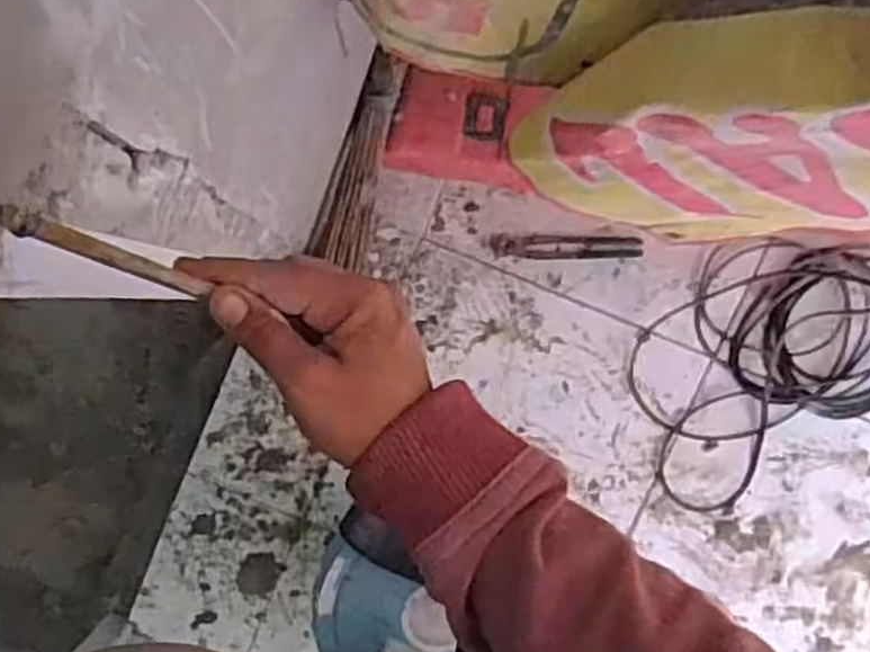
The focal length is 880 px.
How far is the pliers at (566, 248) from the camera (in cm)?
134.9
